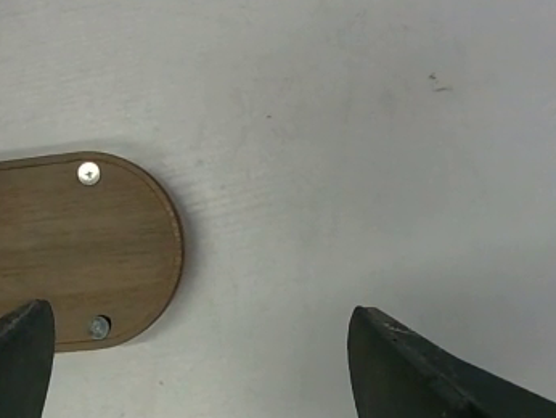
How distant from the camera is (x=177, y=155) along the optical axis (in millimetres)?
340

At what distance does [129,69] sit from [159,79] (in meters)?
0.02

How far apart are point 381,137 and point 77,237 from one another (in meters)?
0.17

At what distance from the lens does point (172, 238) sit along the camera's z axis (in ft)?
1.02

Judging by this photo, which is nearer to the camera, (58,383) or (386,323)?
(386,323)

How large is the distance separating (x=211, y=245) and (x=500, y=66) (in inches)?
6.95

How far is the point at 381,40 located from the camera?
344 mm

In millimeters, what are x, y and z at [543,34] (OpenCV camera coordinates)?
(136, -89, 344)

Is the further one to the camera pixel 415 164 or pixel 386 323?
pixel 415 164

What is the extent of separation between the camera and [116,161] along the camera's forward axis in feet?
1.02

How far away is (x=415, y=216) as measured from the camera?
33.9cm

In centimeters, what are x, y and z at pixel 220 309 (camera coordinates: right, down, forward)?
(-3.1, 5.4, 33.6)

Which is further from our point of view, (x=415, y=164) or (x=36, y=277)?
(x=415, y=164)

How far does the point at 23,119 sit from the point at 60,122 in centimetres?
2.1

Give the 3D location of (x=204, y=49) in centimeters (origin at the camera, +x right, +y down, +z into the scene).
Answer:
(-4.0, -8.6, 34.4)

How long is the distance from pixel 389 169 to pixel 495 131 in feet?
0.19

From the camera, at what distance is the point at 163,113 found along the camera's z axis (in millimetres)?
341

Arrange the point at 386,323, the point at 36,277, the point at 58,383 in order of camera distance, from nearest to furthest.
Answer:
1. the point at 386,323
2. the point at 36,277
3. the point at 58,383

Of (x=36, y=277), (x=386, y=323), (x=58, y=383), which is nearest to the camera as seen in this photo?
(x=386, y=323)

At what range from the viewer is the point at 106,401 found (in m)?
0.33

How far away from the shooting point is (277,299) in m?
0.34

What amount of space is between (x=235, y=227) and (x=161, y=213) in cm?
4.5

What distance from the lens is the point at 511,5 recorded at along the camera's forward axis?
13.60 inches
